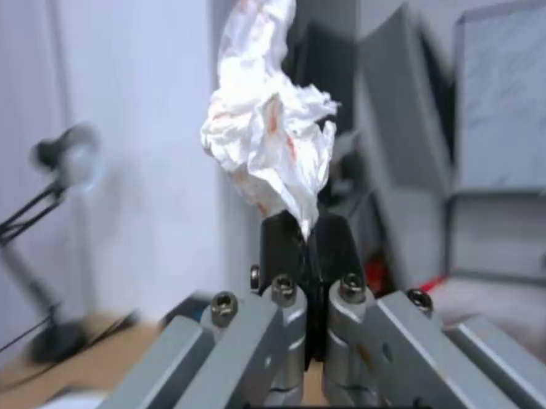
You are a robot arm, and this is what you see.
Operator: Is it the surface at [110, 174] or the surface at [543, 253] that's farther from the camera?
[A] the surface at [110, 174] [B] the surface at [543, 253]
Robot: [B]
Operator: Is it the surface at [79, 111] or the surface at [497, 56] that's farther from the camera?
[A] the surface at [497, 56] [B] the surface at [79, 111]
Robot: [A]
Operator: Is it the surface at [46, 340] or the surface at [482, 34] that's farther from the camera?
[A] the surface at [46, 340] [B] the surface at [482, 34]
Robot: [B]
Operator: How far from the camera would you say the surface at [155, 204] is?
[A] 160 centimetres [B] 83 centimetres
Robot: [B]
Operator: The surface at [79, 111] and the surface at [482, 34]: distance?
[A] 128 centimetres [B] 244 centimetres [C] 465 centimetres
Robot: [B]
